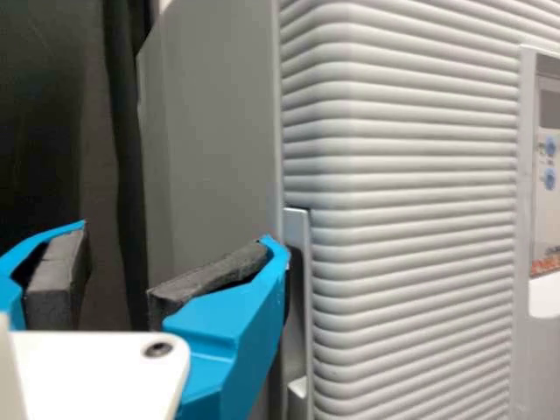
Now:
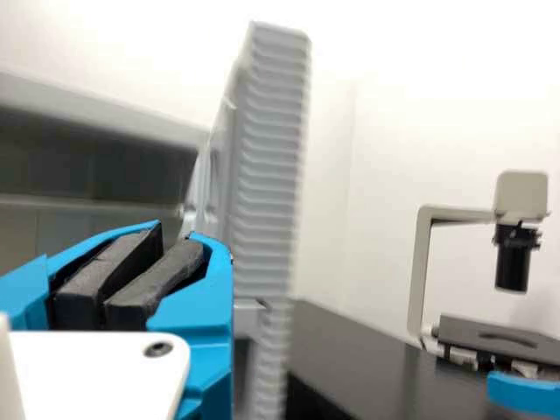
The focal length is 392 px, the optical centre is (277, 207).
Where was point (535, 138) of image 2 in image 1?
out of view
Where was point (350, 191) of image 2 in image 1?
out of view
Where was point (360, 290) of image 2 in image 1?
out of view
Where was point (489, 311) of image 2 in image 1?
out of view
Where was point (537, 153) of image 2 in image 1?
out of view
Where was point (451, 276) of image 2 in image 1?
out of view
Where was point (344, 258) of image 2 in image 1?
out of view
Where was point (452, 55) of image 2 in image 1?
out of view
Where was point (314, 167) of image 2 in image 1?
out of view
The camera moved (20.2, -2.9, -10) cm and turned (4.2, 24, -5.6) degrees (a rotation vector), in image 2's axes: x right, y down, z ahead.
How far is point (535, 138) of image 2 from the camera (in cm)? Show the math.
Match in image 1: out of view, so can't triangulate
Estimated depth ≈ 77.1 cm
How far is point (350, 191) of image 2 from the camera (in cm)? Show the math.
Match in image 1: out of view, so can't triangulate
Estimated depth ≈ 112.1 cm
